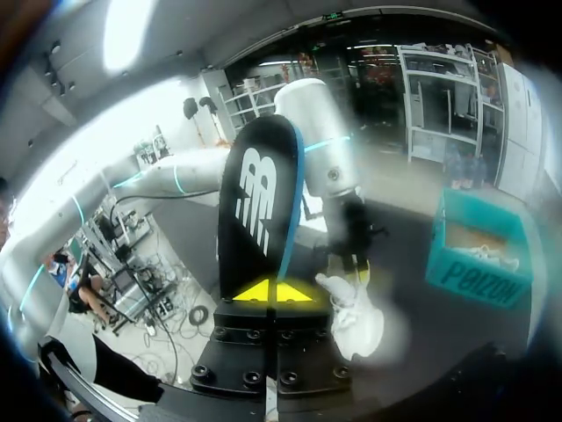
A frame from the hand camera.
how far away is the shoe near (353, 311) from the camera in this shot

Approx. 28.3 centimeters

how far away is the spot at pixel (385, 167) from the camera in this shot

Approx. 231.6 centimeters

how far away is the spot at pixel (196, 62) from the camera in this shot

Approx. 333.9 centimeters

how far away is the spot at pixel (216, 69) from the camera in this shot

Approx. 382.5 centimeters

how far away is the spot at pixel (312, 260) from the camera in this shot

Approx. 58.7 centimeters

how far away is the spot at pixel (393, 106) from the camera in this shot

Approx. 292.0 centimeters

